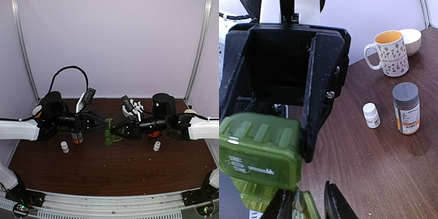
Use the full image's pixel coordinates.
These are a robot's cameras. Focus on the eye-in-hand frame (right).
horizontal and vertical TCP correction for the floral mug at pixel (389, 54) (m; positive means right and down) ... (0.23, -0.03)
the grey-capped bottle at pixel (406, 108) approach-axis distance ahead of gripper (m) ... 0.19
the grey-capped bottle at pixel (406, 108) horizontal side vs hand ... right
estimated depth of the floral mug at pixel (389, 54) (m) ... 0.42
